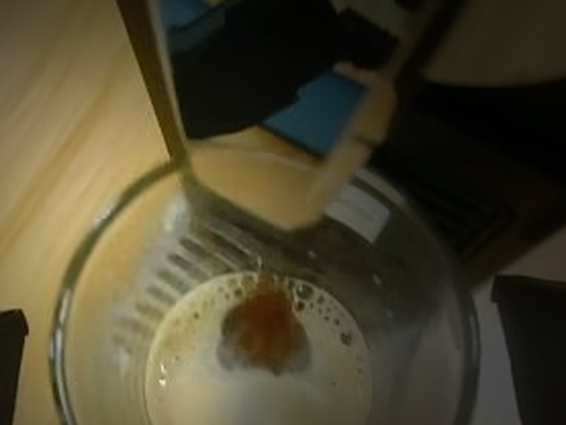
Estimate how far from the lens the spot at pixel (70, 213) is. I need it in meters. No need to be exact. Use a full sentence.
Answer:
In this image, the depth of the spot at pixel (70, 213) is roughly 0.22 metres.
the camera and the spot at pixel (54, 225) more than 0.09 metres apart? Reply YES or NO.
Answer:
YES
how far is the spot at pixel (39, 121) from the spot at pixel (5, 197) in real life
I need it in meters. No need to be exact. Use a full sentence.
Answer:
The estimated distance from the spot at pixel (39, 121) to the spot at pixel (5, 197) is 0.03 metres.
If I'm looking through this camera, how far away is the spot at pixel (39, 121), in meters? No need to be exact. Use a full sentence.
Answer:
The spot at pixel (39, 121) sits 0.23 metres from the camera.
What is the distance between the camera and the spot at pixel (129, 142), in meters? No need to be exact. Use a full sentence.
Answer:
The camera is separated from the spot at pixel (129, 142) by 0.23 metres.
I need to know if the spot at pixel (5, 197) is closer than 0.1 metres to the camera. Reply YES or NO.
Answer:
NO
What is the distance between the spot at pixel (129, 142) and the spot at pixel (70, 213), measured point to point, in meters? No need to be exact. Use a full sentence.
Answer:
Between the spot at pixel (129, 142) and the spot at pixel (70, 213), the distance is 0.03 metres.
